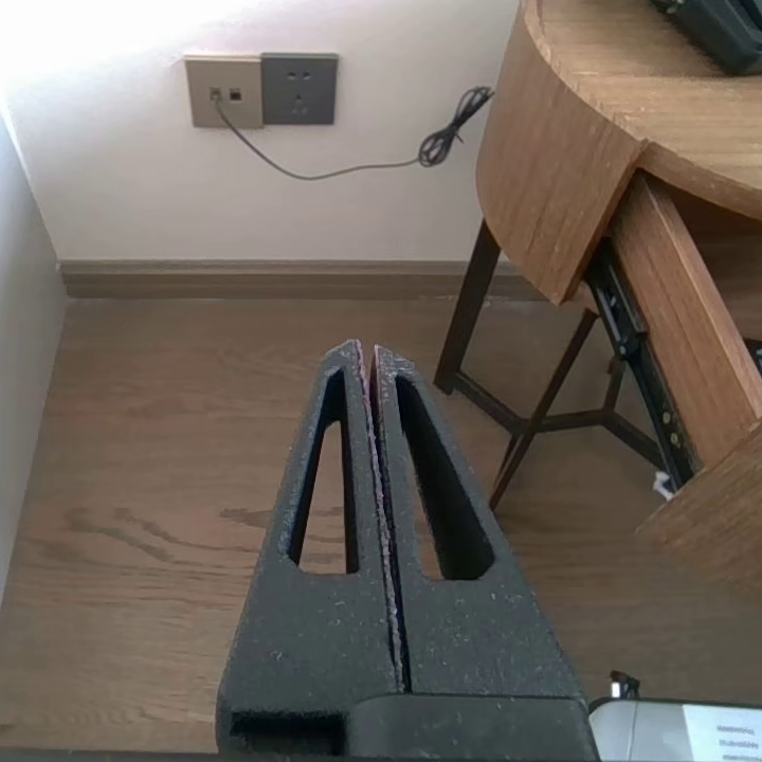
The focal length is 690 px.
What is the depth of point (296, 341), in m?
1.06
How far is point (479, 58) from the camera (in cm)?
78.6
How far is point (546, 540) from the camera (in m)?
0.88
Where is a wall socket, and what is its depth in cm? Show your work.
Pixel: (227, 75)
Opposite edges: (189, 92), (261, 92)
Size in the image = 261 - 189 = 72 px
Real size: about 8.5 cm
Distance = focal length * real size / size in the image = 690 * 8.5 / 72 = 81.5 cm
